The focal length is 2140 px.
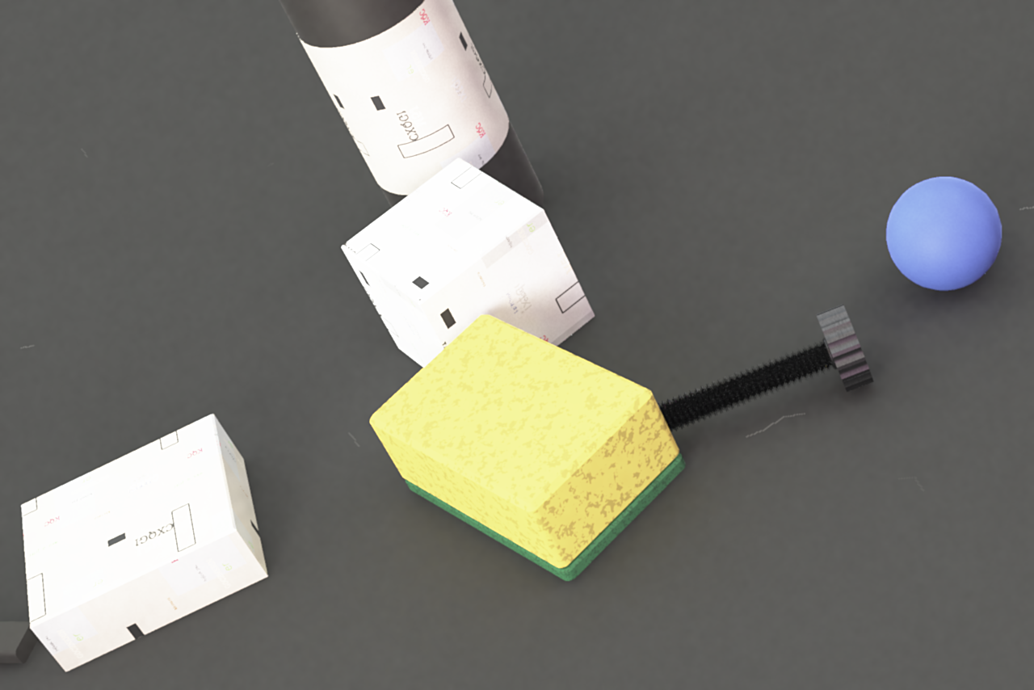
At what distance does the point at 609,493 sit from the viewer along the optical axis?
0.725m

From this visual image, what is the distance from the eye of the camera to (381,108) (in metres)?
0.831

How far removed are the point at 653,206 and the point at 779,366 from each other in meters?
0.144

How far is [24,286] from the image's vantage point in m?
1.001

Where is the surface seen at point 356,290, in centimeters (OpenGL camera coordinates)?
(-6.7, 2.3, -89.8)

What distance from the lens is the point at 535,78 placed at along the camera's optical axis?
0.965 metres

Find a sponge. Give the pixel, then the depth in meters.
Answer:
(529, 444), 0.727 meters

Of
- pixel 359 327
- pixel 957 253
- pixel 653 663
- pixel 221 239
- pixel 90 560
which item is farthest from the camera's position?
pixel 221 239

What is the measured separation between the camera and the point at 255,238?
0.956 metres

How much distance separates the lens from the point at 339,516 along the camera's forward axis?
0.798m

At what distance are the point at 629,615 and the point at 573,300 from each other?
6.03 inches

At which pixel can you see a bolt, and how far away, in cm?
[779, 373], 74.0 cm

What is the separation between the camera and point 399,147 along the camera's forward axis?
84.4cm

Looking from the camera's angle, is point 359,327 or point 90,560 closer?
point 90,560

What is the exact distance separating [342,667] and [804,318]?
8.21 inches

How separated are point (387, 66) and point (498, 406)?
15.2 cm

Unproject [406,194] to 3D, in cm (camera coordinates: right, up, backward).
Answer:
(-4.4, 6.1, -86.2)

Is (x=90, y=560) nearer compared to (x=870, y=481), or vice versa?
(x=870, y=481)

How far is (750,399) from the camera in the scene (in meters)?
0.744
